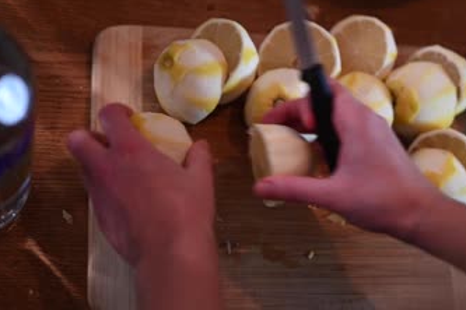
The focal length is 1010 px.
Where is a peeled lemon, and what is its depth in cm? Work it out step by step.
Location: (189, 78)
Opposite edges: (182, 120), (198, 39)
Span in the image = √((198 - 182)² + (120 - 39)²) = 83 px
Real span ≈ 6.3 cm
Depth = focal length × real span / span in the image = 1010 × 6.3 / 83 = 76.7 cm
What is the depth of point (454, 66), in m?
0.853
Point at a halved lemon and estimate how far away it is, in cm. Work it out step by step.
Location: (287, 52)
Opposite edges: (259, 49), (339, 50)
Span in the image = √((339 - 259)² + (50 - 49)²) = 80 px
Real span ≈ 6.5 cm
Depth = focal length × real span / span in the image = 1010 × 6.5 / 80 = 82.1 cm
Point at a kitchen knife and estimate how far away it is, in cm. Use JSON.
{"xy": [308, 60], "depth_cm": 68.6}
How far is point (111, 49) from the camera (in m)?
0.808
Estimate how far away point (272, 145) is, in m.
0.735
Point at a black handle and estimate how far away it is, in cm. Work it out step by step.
Location: (322, 112)
Opposite edges: (312, 66), (335, 169)
Span in the image = √((335 - 312)² + (169 - 66)²) = 106 px
Real span ≈ 7.4 cm
Depth = focal length × real span / span in the image = 1010 × 7.4 / 106 = 70.5 cm
